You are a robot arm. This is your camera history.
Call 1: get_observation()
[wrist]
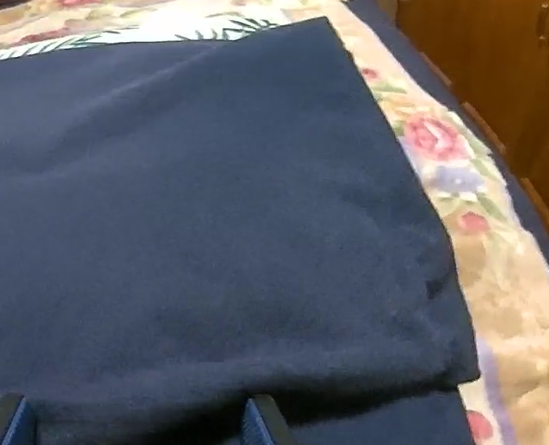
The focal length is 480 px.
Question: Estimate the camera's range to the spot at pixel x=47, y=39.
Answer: about 0.990 m

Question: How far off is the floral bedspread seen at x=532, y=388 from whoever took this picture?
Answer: about 0.414 m

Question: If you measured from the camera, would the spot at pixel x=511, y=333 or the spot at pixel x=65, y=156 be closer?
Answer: the spot at pixel x=65, y=156

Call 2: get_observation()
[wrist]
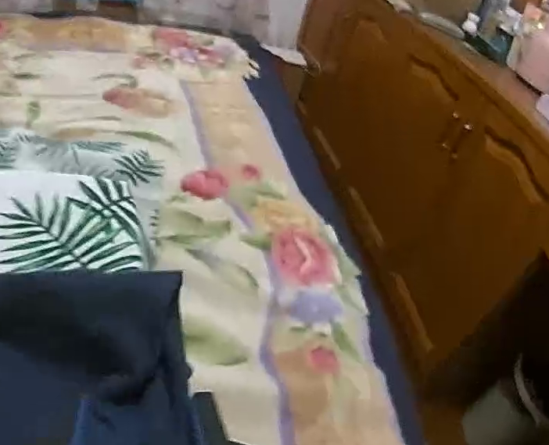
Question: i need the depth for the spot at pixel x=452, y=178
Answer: about 1.185 m

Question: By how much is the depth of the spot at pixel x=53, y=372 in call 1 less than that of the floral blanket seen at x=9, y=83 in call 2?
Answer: 0.745 m

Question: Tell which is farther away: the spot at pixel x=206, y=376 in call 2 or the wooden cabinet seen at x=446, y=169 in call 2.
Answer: the wooden cabinet seen at x=446, y=169 in call 2

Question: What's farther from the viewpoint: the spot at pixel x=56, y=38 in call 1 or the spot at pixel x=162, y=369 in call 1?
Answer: the spot at pixel x=56, y=38 in call 1

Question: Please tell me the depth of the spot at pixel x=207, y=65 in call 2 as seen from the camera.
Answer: about 1.160 m

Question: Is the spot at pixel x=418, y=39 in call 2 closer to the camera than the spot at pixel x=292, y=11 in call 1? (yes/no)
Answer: no

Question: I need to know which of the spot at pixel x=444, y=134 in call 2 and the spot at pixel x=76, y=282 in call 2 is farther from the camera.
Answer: the spot at pixel x=444, y=134 in call 2

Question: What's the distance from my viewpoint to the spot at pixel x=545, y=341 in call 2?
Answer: about 1.130 m

